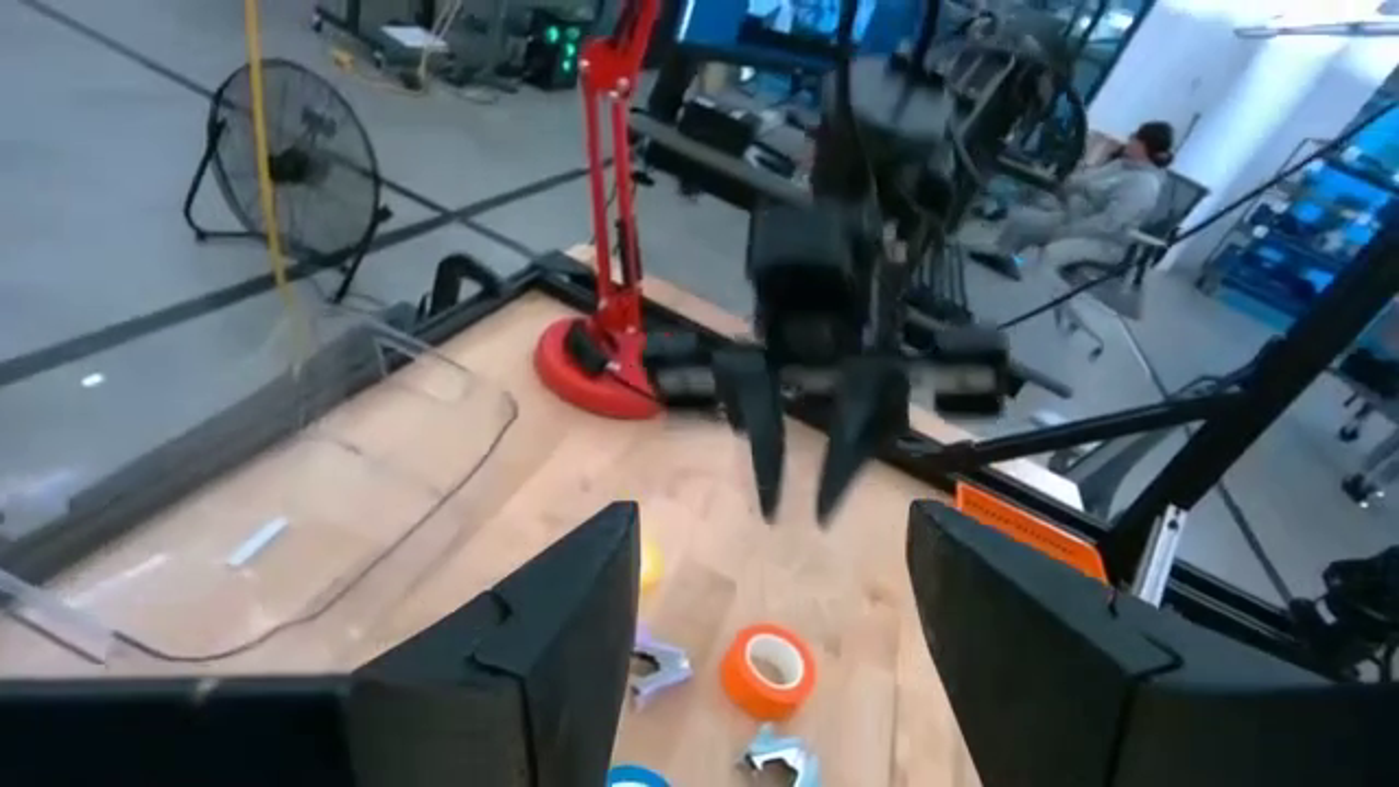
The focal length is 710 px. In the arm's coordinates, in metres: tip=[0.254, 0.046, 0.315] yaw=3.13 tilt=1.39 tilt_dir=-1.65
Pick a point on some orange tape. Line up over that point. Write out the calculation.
Orange tape: at (770, 665)
Spot straight below the gripper: below the picture
Offset right in the picture ≈ 0.151 m
Offset up in the picture ≈ 0.248 m
Picture right, in the arm's axes = (cos(yaw), sin(yaw)) = (cos(3.13), sin(3.13)) = (-1.000, 0.012)
Picture up, in the arm's axes = (-sin(yaw), cos(yaw)) = (-0.012, -1.000)
Move = offset right · picture right + offset up · picture up = 0.151 · (-1.000, 0.012) + 0.248 · (-0.012, -1.000) = (-0.154, -0.246) m
New position = tip + move = (0.254, 0.046) + (-0.154, -0.246) = (0.100, -0.200) m
Distance to move = √((-0.154)² + (-0.246)²) = 0.290 m
Lined up already (within 0.02 m)? 0.290 ≥ 0.02, so no
